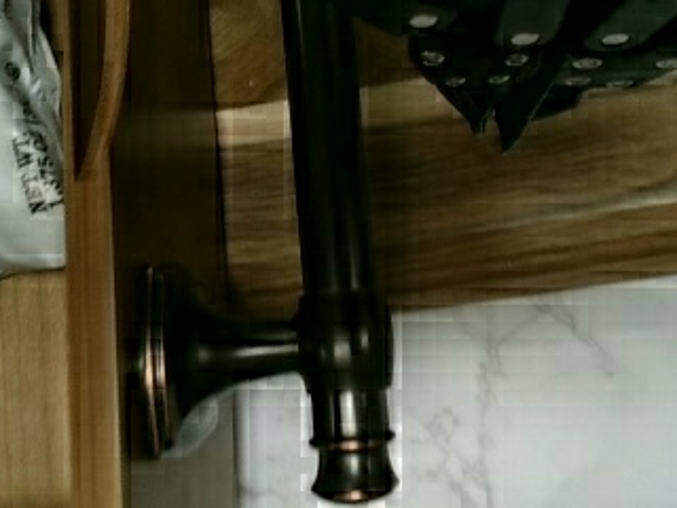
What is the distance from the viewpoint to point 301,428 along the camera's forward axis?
0.864ft

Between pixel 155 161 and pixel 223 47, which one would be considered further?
pixel 223 47

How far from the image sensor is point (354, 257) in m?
0.19

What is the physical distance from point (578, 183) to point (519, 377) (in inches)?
3.13

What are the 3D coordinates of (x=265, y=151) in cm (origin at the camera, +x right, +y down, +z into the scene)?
(-2.9, -4.1, 26.2)

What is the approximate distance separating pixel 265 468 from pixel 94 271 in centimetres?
13.4

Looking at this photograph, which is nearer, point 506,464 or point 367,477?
point 367,477

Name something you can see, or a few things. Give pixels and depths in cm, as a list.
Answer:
- handle [335,212]: 19.0 cm

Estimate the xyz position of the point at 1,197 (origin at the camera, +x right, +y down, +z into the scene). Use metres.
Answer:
(-0.106, -0.018, 0.212)

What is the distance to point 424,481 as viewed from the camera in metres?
0.26

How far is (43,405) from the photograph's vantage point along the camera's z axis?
0.801 feet

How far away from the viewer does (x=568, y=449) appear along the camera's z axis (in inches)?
9.86

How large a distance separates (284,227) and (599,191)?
123 mm

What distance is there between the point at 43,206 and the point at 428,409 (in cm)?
15.7

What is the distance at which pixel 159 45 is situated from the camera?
0.21 meters

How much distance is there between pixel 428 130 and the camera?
0.26 meters

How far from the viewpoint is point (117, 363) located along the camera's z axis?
6.23 inches
